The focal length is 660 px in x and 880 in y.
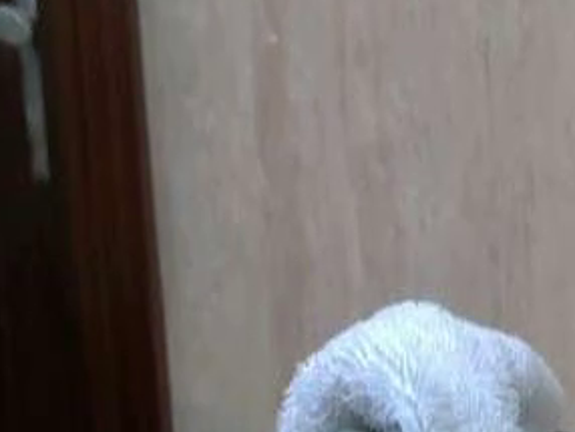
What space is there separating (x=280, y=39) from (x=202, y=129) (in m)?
0.071

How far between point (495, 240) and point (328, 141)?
12.4 cm

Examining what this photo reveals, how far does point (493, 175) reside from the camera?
1.400 ft

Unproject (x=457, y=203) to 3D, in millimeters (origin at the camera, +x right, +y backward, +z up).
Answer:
(116, -433, 6)

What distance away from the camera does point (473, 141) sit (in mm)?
428

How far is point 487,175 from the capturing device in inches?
16.83

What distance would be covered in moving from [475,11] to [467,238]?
0.378 feet

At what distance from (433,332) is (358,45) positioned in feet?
0.971

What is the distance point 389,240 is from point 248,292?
101mm

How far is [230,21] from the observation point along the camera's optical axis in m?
0.460

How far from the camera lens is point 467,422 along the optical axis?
152 millimetres

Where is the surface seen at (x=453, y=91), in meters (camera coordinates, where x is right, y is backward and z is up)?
(0.112, -0.429, 0.063)

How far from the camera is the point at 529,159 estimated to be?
42.1 centimetres

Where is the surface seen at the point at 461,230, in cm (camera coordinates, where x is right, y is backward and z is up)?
(11.9, -43.3, -0.7)

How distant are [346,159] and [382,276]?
0.065 metres

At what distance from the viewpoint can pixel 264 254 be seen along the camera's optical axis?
18.26 inches

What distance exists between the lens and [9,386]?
24.14 inches

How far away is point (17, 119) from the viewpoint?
0.595m
